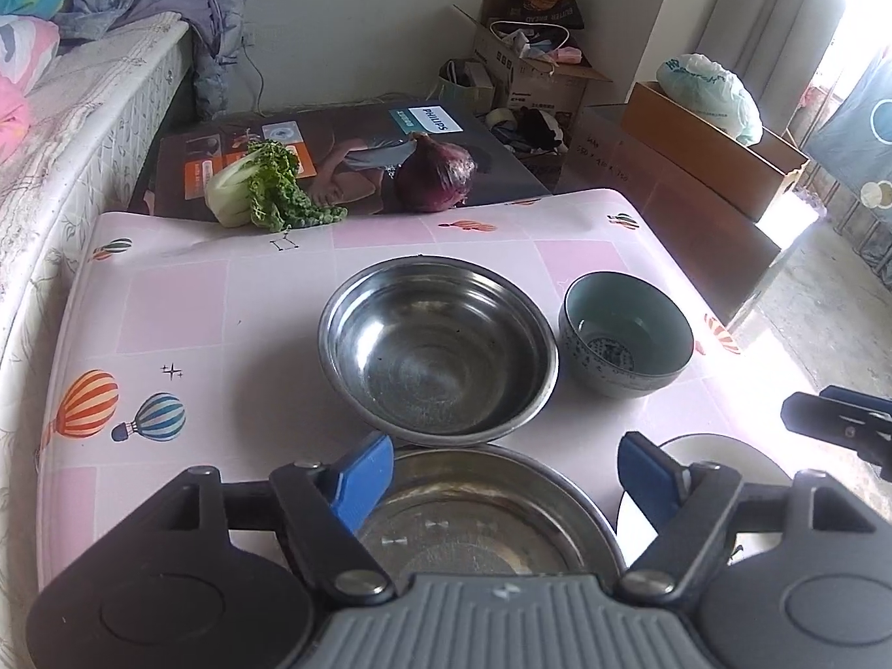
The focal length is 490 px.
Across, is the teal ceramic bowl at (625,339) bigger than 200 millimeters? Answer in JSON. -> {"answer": false}
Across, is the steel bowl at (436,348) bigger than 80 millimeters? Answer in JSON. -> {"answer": true}
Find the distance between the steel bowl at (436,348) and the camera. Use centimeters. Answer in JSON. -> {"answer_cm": 38.2}
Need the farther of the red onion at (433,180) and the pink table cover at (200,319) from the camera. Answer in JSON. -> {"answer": "red onion"}
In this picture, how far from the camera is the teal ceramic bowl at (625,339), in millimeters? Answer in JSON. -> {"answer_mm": 432}
